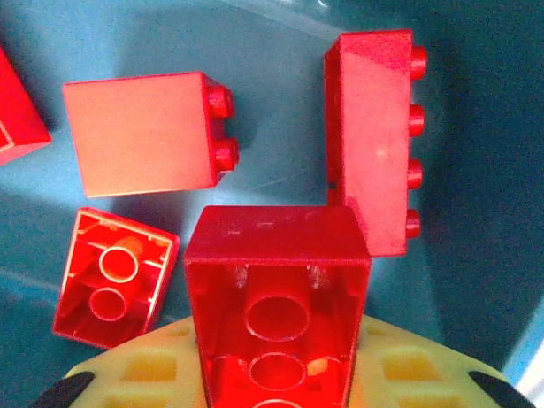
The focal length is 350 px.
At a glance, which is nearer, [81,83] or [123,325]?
[81,83]

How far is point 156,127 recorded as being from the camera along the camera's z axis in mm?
94

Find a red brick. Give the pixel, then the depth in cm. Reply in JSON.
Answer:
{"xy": [274, 281], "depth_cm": 6.0}

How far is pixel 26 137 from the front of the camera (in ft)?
0.360

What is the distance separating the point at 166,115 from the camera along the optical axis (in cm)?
9.3

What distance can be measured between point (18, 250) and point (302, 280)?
13.2 centimetres

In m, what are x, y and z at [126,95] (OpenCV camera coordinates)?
(-0.039, -0.029, 0.092)

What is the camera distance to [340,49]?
9.0 centimetres

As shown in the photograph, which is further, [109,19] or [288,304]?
[109,19]

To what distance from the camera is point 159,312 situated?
128mm

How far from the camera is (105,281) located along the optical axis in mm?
118

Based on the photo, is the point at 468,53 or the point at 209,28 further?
the point at 209,28

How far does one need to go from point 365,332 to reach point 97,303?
0.091 m

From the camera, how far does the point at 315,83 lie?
121 mm

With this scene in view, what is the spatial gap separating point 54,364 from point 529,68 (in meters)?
0.164

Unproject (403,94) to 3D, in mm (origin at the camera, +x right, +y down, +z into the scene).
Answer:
(35, -29, 92)

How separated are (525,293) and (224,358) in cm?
6.7

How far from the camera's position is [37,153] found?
127mm

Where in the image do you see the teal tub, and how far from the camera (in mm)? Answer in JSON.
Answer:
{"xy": [281, 25], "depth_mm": 116}
